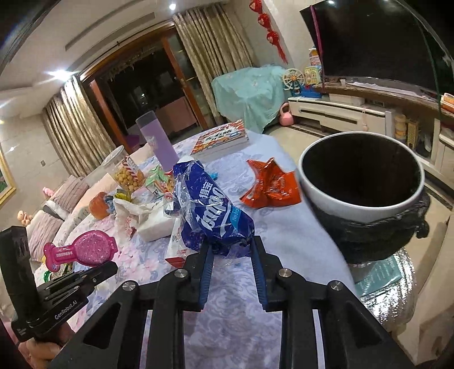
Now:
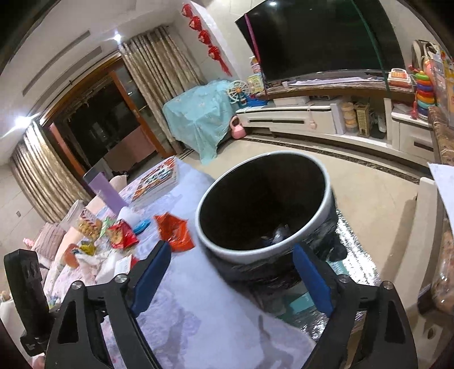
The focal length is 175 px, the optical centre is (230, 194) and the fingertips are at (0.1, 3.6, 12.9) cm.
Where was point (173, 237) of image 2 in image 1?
[273, 189]
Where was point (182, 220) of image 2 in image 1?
[284, 172]
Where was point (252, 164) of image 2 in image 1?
[352, 137]
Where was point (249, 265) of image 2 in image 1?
[369, 223]
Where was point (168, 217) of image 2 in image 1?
[273, 164]
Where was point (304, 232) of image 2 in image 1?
[413, 200]
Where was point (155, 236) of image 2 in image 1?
[231, 190]
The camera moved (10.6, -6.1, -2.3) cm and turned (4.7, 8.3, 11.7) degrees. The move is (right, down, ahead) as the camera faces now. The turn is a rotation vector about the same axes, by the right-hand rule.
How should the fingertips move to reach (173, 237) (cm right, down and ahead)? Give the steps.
Same point in image 1: (273, 189)
Lens distortion: small
With the camera's turn undone = (273, 189) rotated by (-4.7, -8.3, -11.7) degrees = (247, 197)
Shift in x = 247 - 173 = 74 px
Pixels from centre = 247 - 230 = 17 px
Depth = (focal length * move right - pixels from centre * move ahead) / shift = (175 * 10.6 - 17 * (-2.3)) / 74 = (1855 - (-39.1)) / 74 = 1894.1 / 74 = 25.6 cm
Right of the camera: about -8.9 cm
Down from the camera: about 6.7 cm
Offset = (right, down, depth) - fingertips = (-8.9, 6.7, 25.6) - (0.1, 3.6, 12.9) = (-9.0, 3.1, 12.7) cm
Would the fingertips close on that exact spot? no
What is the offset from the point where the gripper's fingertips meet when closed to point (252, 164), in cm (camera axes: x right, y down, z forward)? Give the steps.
Same point in image 1: (352, 137)
Lens distortion: too large to triangulate
Depth: about 31.5 cm
Right of the camera = (x - centre x) * depth / focal length = (252 - 230) * 31.5 / 175 = 4.0 cm
Down from the camera = (y - centre y) * depth / focal length = (164 - 194) * 31.5 / 175 = -5.4 cm
Offset = (right, down, depth) - fingertips = (4.0, -5.4, 31.5) - (0.1, 3.6, 12.9) = (3.9, -9.0, 18.6) cm
Would the fingertips close on that exact spot? no
